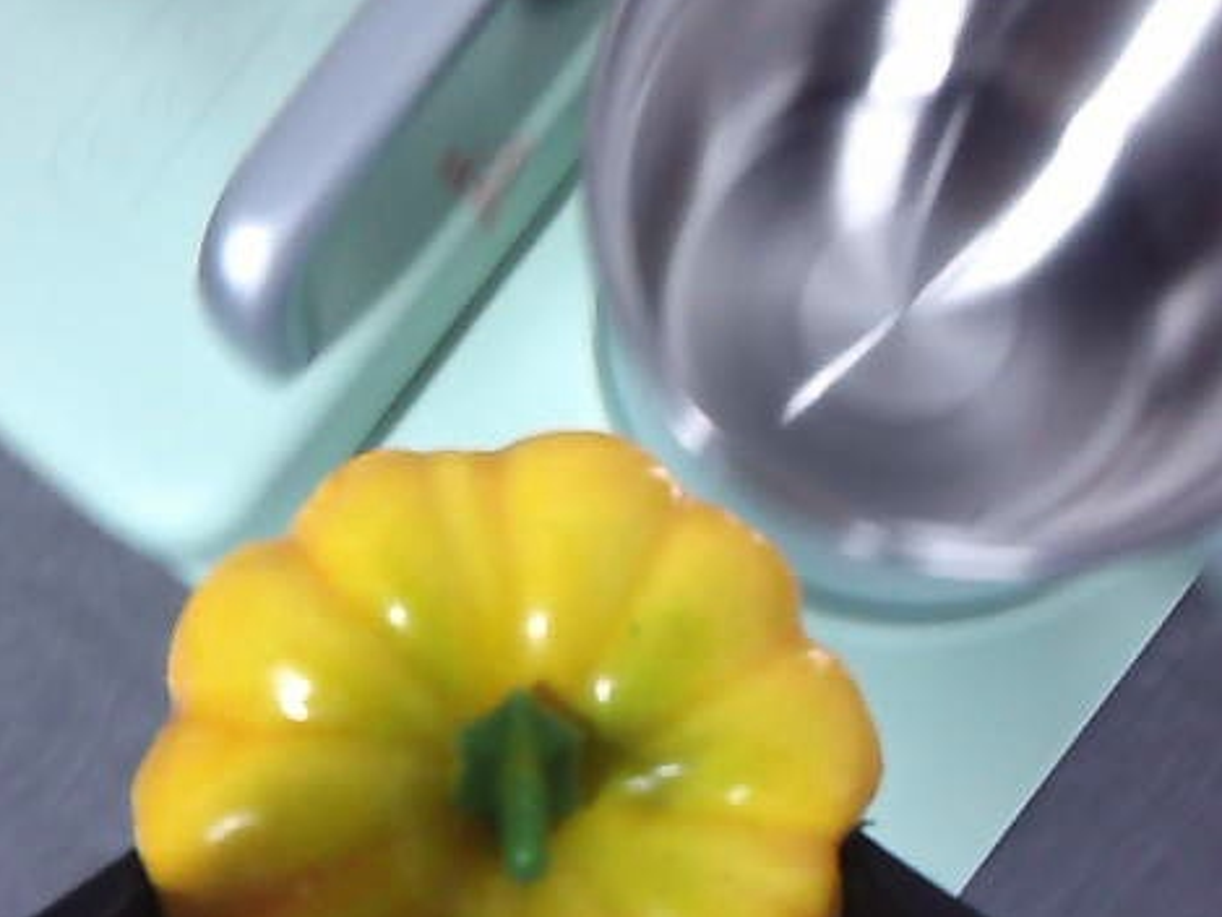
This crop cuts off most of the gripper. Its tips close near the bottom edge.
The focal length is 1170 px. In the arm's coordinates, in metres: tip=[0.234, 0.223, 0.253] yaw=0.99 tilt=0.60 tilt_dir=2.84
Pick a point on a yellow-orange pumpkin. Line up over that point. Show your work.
Yellow-orange pumpkin: pixel (506, 793)
Where the gripper would land: (504, 875)
Gap right in the picture ~ 0.004 m
Gap up in the picture ~ 0.008 m
Picture right, in the arm's axes = (cos(yaw), sin(yaw)) = (cos(0.99), sin(0.99)) = (0.549, 0.836)
Picture up, in the arm's axes = (-sin(yaw), cos(yaw)) = (-0.836, 0.549)
Move = gap right * picture right + gap up * picture up = 0.004 * (0.549, 0.836) + 0.008 * (-0.836, 0.549) = (-0.004, 0.008) m
Target = tip + move = (0.234, 0.223) + (-0.004, 0.008) = (0.230, 0.231) m
Length of the move = sqrt((-0.004)**2 + 0.008**2) = 0.009 m
Lined up before moving (within 0.02 m)? 0.009 < 0.02, so yes
